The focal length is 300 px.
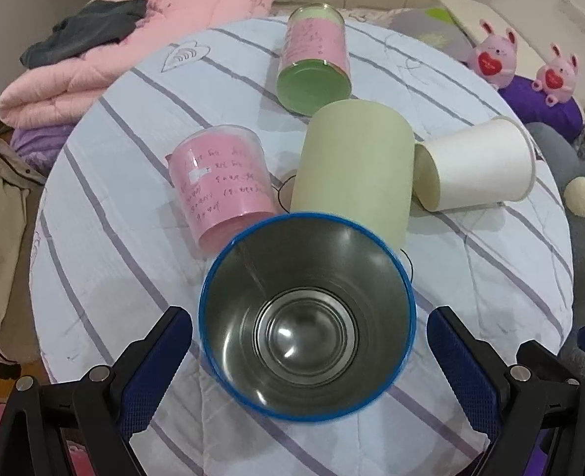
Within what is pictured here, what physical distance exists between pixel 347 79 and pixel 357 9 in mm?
1835

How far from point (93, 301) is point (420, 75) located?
0.40 meters

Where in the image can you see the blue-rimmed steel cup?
(306, 318)

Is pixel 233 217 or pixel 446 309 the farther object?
pixel 233 217

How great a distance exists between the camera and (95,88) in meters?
0.66

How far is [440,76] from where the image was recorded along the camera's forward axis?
0.975 feet

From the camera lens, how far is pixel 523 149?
0.17 metres

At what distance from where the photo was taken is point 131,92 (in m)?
0.29

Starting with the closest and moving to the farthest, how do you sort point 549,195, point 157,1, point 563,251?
point 563,251 < point 549,195 < point 157,1

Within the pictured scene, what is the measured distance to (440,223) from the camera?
214 millimetres

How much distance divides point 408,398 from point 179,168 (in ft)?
0.67

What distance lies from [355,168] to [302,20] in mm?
201

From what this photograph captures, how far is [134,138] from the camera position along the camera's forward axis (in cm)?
26.0

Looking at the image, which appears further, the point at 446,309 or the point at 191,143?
the point at 191,143

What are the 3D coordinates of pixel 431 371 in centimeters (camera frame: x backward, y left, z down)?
(-16.9, -8.9, 8.8)

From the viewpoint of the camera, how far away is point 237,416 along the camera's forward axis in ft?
0.53

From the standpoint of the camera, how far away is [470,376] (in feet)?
0.24

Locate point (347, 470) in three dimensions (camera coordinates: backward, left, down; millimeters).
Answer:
(-144, -31, 143)
